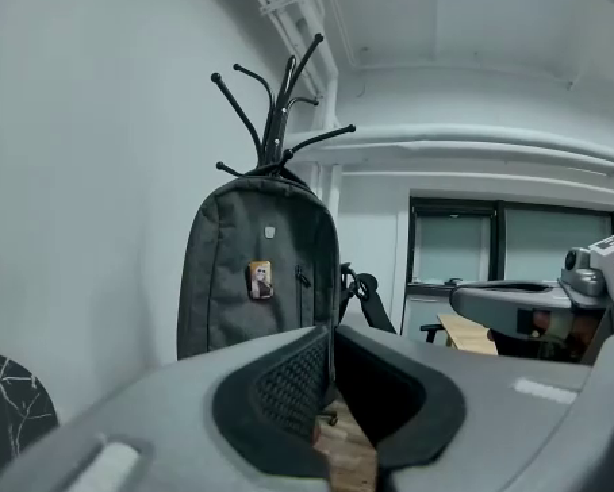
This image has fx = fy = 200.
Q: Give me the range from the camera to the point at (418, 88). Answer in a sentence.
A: The camera sees the point at (418, 88) at a depth of 1.397 m.
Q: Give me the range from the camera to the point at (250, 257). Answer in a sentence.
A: The camera sees the point at (250, 257) at a depth of 0.381 m.
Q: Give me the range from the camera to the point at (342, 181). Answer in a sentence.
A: The camera sees the point at (342, 181) at a depth of 1.765 m.
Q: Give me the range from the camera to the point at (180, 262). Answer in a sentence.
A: The camera sees the point at (180, 262) at a depth of 0.994 m.
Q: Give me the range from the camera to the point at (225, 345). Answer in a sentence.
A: The camera sees the point at (225, 345) at a depth of 0.341 m.
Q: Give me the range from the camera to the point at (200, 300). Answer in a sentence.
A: The camera sees the point at (200, 300) at a depth of 0.321 m.
